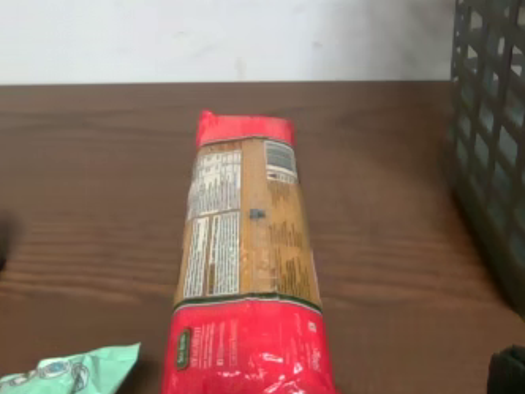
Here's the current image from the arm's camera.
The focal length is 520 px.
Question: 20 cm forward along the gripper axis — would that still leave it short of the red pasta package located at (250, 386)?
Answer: No

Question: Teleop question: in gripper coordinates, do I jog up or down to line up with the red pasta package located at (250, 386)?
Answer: Down

